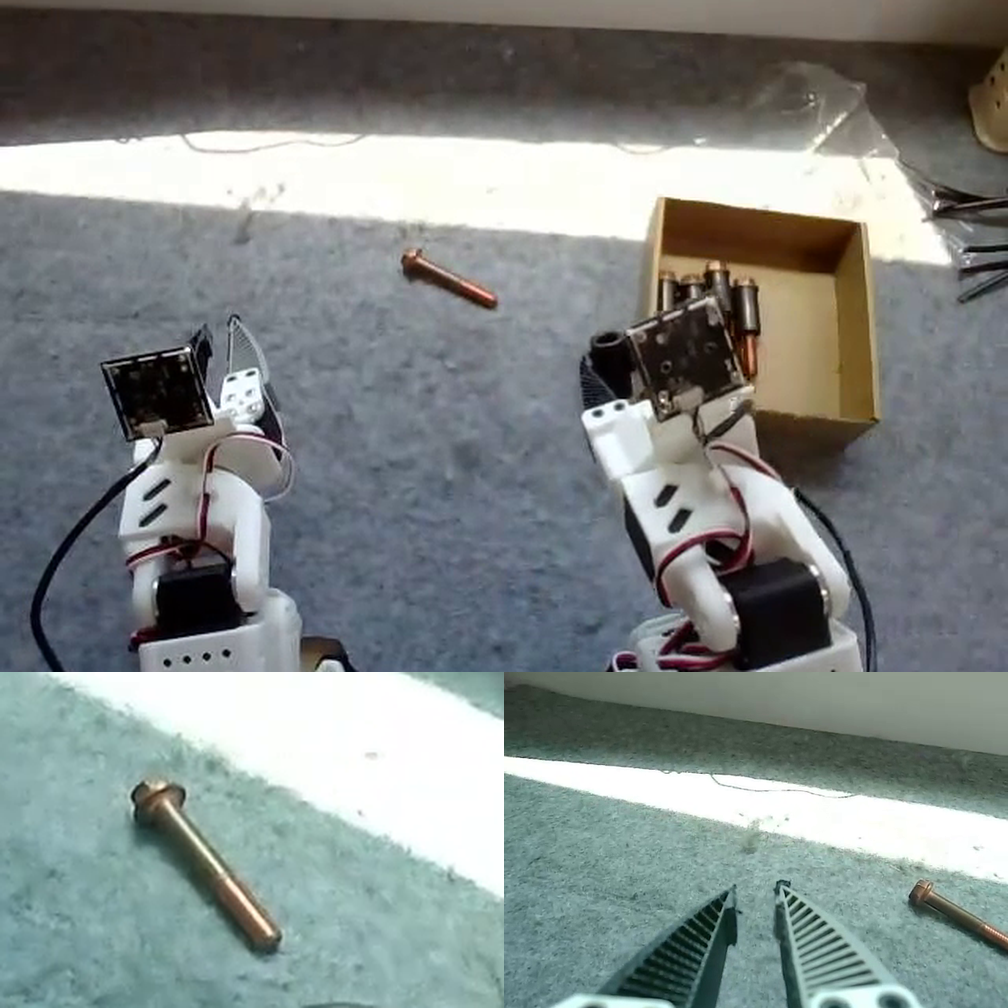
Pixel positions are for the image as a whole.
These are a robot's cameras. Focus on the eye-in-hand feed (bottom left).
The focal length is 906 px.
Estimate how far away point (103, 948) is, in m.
0.300
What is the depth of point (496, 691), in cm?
40.0
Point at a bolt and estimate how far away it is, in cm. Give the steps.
Position in the image: (206, 862)
Edges: (139, 782), (280, 936)
Size in pixels = sqrt((280 - 139)^2 + (936 - 782)^2) = 209 px
Real size: about 7.6 cm
Distance from the camera = focal length * real size / size in pixels = 906 * 7.6 / 209 = 32.9 cm
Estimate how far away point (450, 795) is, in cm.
36.2
